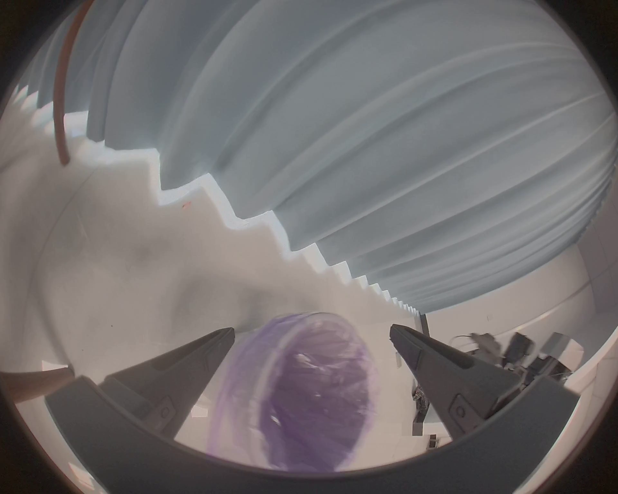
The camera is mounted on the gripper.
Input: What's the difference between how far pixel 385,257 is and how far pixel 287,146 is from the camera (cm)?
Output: approximately 36.9cm
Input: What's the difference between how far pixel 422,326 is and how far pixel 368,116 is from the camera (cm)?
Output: approximately 179.9cm
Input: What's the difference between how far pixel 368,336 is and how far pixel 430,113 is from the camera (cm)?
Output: approximately 51.2cm
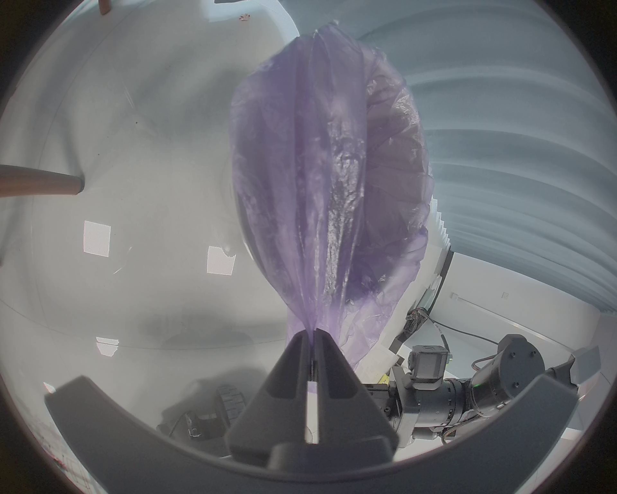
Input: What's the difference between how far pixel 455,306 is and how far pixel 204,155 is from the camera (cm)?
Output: approximately 153.3cm
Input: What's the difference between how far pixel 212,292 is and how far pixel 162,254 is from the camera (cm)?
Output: approximately 7.0cm
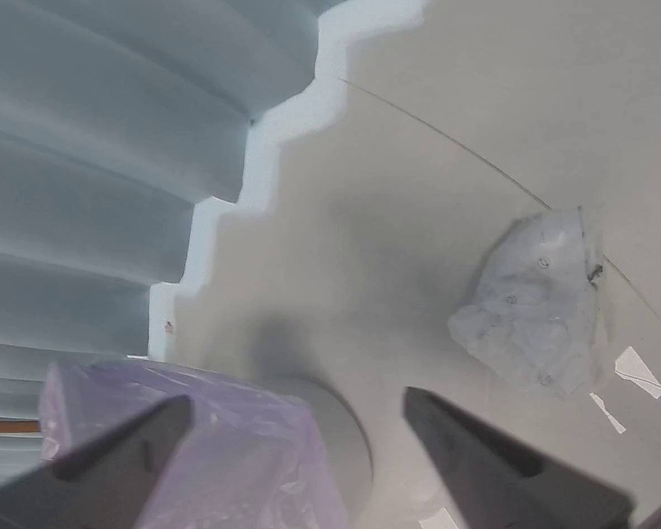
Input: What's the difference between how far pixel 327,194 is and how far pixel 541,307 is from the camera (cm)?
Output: approximately 18.4cm
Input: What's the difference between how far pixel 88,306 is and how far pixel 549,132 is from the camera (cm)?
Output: approximately 22.8cm
